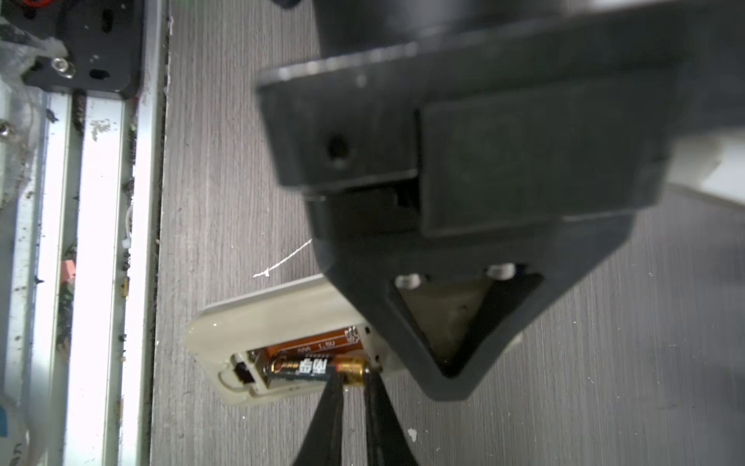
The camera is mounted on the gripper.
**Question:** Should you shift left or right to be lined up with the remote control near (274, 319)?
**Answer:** Left

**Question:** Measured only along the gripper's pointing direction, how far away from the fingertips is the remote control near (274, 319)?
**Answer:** Roughly 0.012 meters

